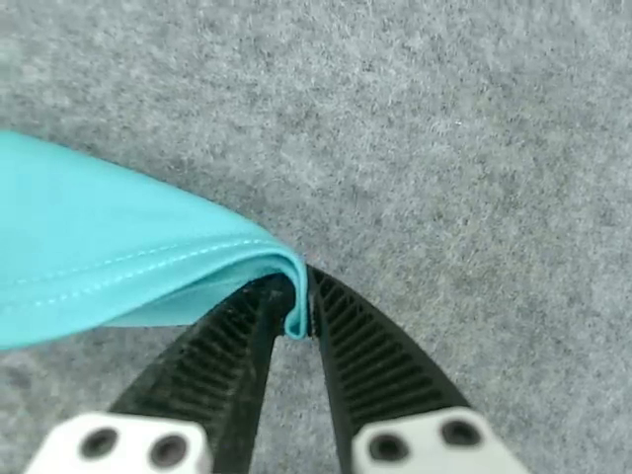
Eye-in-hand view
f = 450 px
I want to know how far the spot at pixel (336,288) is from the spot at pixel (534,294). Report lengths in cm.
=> 10.0
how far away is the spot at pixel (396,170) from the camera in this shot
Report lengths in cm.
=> 16.4
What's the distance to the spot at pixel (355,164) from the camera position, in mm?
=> 159
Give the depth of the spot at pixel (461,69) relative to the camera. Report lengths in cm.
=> 16.8
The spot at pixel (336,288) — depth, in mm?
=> 124
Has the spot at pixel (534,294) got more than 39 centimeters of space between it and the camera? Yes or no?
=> No.
